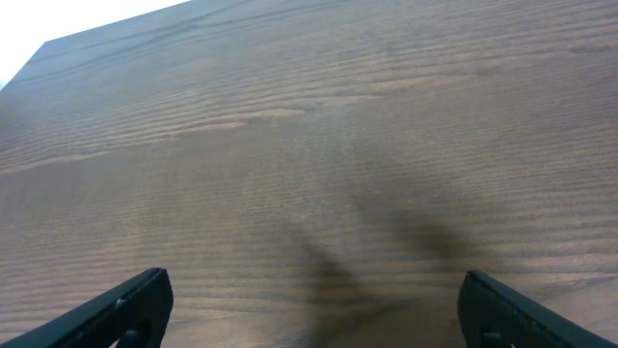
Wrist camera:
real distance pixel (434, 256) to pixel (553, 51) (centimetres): 22
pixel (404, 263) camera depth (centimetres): 20
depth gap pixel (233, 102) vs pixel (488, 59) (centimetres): 6
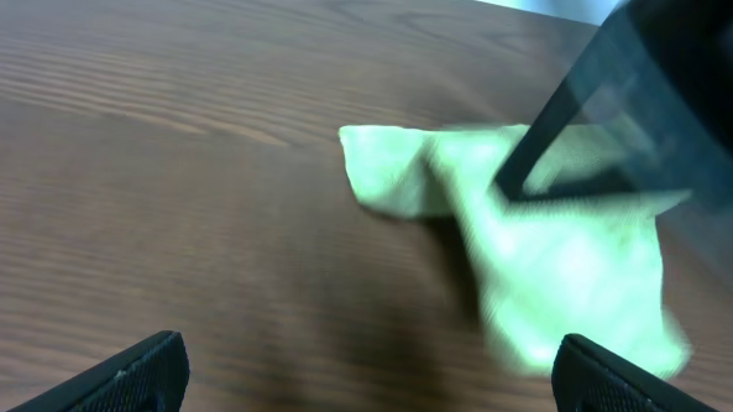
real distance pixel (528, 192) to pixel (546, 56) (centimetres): 40
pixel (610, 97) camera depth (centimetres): 12
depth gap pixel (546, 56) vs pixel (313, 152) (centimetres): 17
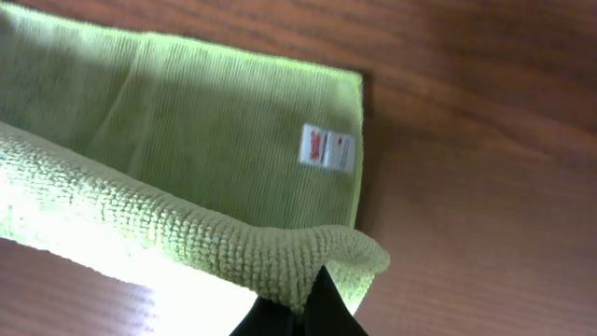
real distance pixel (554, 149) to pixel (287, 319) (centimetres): 19
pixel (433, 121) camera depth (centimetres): 18
